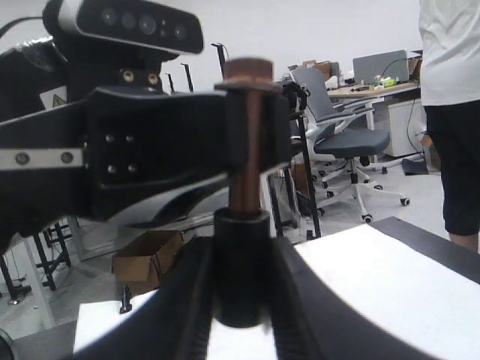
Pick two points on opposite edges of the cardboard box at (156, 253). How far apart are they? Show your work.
Physical size: about 42.9 cm
Edges: (118, 282), (181, 236)
Size in the image = sqrt((181 - 118)^2 + (282 - 236)^2) = 78 px
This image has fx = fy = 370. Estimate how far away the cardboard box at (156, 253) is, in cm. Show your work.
Depth = focal length * physical size / size in the image = 370 * 42.9 / 78 = 203.5 cm
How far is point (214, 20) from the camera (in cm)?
451.4
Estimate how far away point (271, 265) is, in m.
0.11
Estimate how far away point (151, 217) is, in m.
0.15
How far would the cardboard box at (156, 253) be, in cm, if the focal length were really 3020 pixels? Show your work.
Depth = focal length * physical size / size in the image = 3020 * 42.9 / 78 = 1661.0 cm
